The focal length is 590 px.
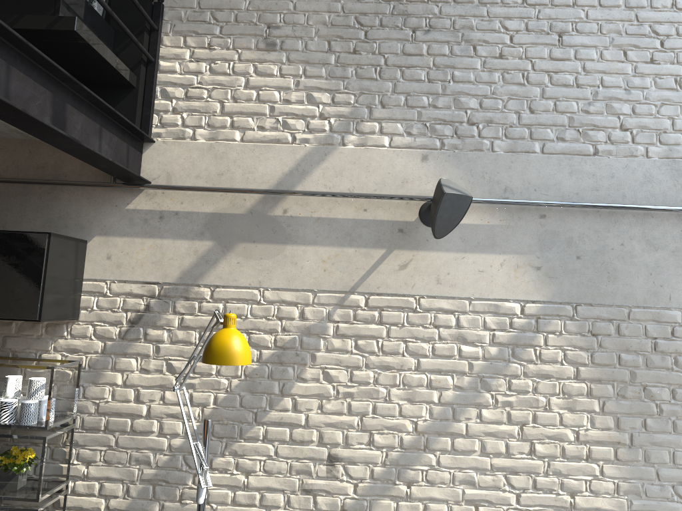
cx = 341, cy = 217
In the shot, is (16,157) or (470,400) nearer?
(470,400)

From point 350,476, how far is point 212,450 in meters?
0.71

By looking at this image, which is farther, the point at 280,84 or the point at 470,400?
the point at 280,84

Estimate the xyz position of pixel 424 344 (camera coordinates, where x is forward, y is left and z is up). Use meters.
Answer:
(3.04, -0.43, -0.66)

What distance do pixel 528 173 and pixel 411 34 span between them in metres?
1.01

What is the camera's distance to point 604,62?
10.6 feet

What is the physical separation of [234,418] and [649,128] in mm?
2669

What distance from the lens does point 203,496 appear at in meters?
2.42

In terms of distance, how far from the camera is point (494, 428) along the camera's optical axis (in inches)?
117

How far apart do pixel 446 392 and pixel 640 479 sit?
103 centimetres

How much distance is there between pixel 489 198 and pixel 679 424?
1459 millimetres

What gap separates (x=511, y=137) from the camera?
10.4 ft

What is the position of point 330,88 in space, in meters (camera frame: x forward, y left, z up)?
(3.25, 0.06, 0.71)

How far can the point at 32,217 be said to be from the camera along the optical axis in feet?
10.5

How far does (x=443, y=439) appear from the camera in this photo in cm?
297

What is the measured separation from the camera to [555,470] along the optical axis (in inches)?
115

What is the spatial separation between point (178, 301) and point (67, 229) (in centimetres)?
73

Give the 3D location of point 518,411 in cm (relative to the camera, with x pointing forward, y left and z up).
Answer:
(297, -90, -98)

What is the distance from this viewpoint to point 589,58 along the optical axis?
3.22 meters

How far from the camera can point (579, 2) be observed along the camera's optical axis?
3269 millimetres
